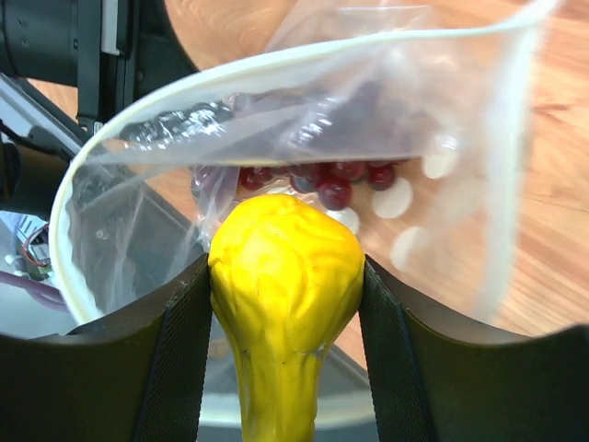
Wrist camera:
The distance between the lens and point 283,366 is 4.4 in.
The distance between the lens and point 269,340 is 4.4 in.
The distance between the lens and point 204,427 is 10.6 in.
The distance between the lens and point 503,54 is 9.1 in.
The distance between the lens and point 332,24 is 11.2 in.
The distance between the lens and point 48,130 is 16.1 in.
